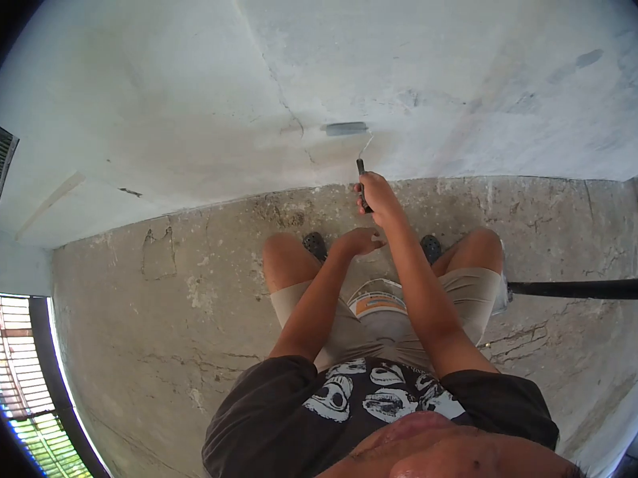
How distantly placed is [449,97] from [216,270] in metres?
1.178

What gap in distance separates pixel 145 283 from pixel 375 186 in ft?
4.646

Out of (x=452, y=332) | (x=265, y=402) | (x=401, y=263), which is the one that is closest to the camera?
(x=265, y=402)

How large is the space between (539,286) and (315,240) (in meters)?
1.190

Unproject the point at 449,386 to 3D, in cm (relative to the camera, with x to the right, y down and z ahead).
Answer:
(18.6, 21.9, 27.4)

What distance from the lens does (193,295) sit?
111.3cm

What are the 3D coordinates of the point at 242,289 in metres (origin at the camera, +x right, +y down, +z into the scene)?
(-0.366, 0.240, 1.107)

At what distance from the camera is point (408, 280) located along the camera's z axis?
1.410ft

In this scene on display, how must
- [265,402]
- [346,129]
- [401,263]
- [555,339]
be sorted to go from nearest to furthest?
[265,402] < [401,263] < [346,129] < [555,339]

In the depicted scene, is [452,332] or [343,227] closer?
[452,332]

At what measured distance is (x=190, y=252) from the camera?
1154 mm

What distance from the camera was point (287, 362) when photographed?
1.153 feet

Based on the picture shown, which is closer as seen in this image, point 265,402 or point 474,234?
point 265,402

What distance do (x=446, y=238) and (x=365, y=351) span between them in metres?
0.701

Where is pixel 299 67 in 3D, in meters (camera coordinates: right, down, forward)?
(-0.046, -0.349, 0.410)

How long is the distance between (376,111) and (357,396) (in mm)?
645

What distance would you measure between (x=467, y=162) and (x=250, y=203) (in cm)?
100.3

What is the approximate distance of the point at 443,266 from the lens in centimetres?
59.7

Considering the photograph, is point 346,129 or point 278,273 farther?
point 346,129

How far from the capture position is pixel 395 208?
42.7 centimetres

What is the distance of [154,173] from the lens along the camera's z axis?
0.751 m

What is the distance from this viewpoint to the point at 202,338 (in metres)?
1.083

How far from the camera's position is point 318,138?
0.696 m
